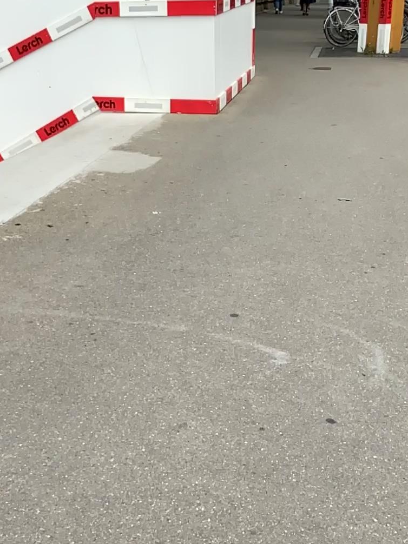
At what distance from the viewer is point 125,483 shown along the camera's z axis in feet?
8.16

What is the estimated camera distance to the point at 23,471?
100 inches

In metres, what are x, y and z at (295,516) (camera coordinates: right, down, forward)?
(0.25, 0.67, 2.34)

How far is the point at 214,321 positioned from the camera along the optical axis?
3657mm

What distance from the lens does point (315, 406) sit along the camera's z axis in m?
2.94

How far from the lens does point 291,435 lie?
9.04 feet

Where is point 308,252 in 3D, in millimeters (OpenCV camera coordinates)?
(547, -102, 4569)

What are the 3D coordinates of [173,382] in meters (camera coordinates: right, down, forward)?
(-0.11, 0.40, 3.11)

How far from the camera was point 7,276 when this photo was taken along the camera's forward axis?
165 inches

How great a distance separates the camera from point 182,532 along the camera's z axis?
2.26 metres

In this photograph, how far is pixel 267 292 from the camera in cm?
399

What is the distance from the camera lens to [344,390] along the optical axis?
3.05 m
